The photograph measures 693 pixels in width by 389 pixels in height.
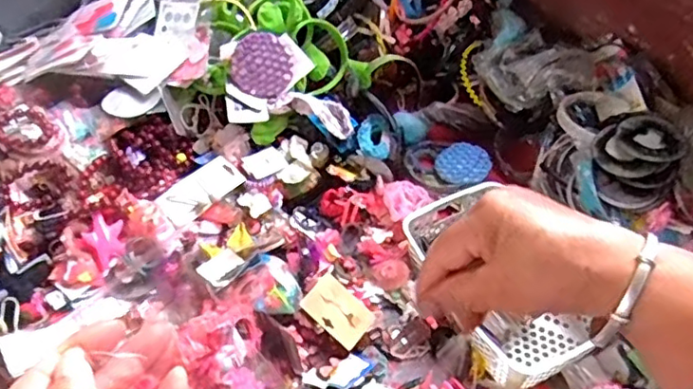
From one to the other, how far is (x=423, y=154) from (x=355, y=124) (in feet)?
0.52

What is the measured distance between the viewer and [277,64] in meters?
0.97

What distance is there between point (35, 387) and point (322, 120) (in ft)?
2.54

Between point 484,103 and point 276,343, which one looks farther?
point 484,103

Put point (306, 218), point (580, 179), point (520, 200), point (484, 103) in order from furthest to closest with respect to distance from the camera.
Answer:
point (484, 103), point (306, 218), point (580, 179), point (520, 200)

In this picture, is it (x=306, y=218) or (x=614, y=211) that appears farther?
(x=306, y=218)

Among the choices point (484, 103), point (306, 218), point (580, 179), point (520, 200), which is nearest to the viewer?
point (520, 200)

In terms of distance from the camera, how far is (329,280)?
84.7 centimetres

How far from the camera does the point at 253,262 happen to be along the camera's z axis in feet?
2.73

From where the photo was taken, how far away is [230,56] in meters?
0.94

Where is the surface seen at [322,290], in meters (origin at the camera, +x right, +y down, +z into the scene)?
(-0.034, 0.136, 0.841)

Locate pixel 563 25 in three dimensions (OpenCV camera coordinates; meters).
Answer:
(0.493, -0.385, 1.355)

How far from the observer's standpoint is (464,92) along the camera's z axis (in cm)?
118.7

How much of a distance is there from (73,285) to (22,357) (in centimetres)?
11.5

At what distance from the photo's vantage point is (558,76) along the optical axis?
1.07m

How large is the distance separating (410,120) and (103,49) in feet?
1.83

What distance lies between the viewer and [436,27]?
45.61 inches

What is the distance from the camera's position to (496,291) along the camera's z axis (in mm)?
313

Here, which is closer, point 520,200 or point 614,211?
point 520,200

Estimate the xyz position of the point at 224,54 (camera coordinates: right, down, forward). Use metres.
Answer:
(-0.194, -0.223, 0.949)

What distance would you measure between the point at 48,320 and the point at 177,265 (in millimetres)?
188

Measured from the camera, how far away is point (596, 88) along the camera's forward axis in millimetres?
1065

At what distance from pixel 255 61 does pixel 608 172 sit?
561 millimetres
